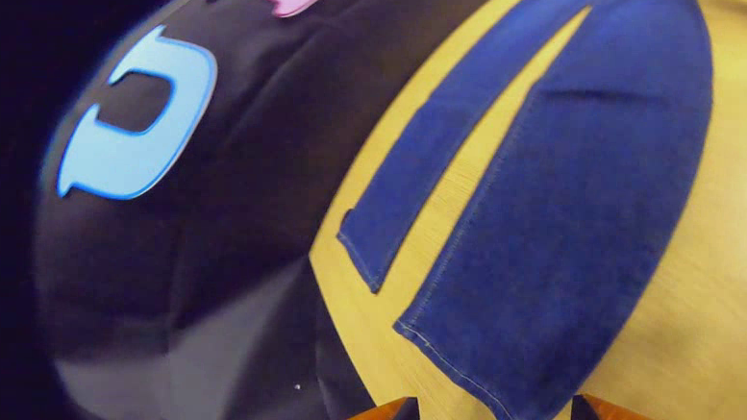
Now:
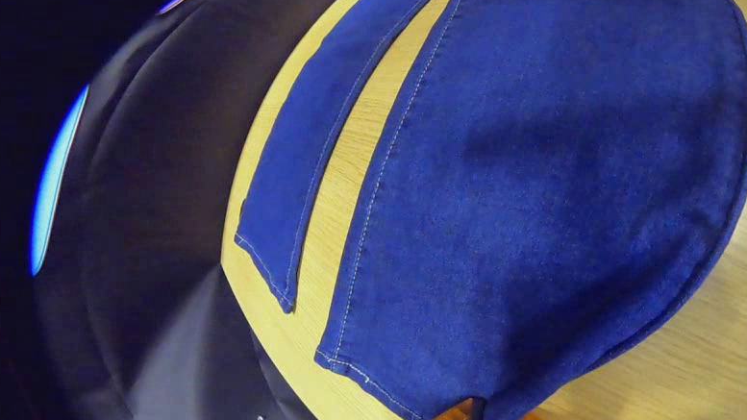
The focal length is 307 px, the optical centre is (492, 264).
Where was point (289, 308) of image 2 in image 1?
[375, 290]
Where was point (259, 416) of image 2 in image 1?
[297, 385]
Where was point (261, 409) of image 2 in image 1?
[302, 381]
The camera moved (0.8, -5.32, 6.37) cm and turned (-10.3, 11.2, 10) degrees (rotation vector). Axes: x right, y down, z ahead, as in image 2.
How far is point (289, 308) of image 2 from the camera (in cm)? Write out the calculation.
Match in image 1: (375, 290)
Lens distortion: too large to triangulate
Estimated depth: about 26.2 cm
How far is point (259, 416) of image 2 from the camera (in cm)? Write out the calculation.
Match in image 1: (297, 385)
Lens distortion: too large to triangulate
Estimated depth: about 39.9 cm
